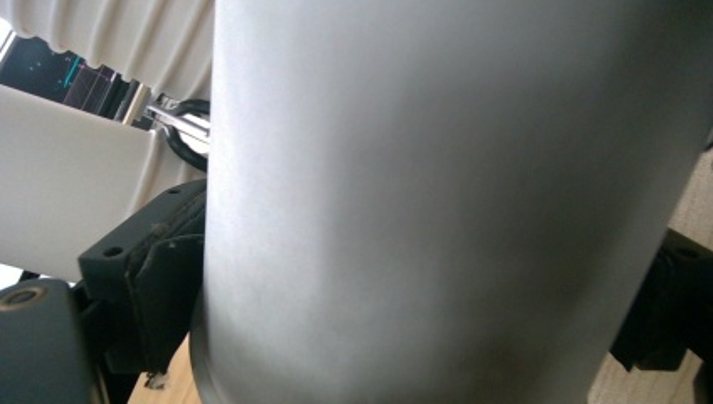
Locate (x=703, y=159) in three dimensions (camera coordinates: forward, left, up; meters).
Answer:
(0.123, -0.118, 0.015)

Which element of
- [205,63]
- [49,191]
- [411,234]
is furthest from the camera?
[205,63]

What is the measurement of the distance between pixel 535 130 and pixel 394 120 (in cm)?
1.7

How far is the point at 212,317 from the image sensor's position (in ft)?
0.23

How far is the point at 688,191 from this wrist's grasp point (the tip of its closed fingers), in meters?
0.10

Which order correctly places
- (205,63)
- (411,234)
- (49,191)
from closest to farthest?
(411,234) → (49,191) → (205,63)

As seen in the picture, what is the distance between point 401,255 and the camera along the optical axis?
5.0 cm

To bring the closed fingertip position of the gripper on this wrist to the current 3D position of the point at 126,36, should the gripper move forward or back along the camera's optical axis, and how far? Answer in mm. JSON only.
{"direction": "forward", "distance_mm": 42}

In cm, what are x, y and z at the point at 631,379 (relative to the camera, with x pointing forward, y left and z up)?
(10.6, -8.1, -5.2)

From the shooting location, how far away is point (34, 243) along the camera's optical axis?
145mm

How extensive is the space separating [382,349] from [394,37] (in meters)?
0.04

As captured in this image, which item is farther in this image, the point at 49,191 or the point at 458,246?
the point at 49,191

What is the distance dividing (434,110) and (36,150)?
0.555 feet

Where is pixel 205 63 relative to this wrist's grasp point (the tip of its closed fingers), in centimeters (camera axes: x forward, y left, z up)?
(5.6, 7.9, 6.6)

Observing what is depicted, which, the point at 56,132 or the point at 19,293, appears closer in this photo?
the point at 19,293

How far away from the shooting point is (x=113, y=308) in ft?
0.22

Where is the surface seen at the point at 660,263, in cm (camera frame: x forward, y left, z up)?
(6.5, -5.4, -1.1)

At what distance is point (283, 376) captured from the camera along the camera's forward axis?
6.3cm

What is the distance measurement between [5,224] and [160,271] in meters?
0.12

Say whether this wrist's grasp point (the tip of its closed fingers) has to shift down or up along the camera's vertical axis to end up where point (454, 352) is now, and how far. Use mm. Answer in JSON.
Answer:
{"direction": "down", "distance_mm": 21}

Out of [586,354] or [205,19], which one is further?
[205,19]

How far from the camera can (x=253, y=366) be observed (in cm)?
6.6

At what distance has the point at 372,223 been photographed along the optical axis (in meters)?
0.05

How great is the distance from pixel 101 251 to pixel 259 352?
34 millimetres

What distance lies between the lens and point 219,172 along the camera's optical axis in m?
0.06

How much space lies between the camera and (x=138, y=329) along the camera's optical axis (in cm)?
6.8

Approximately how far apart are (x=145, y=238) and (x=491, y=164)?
6.3 cm
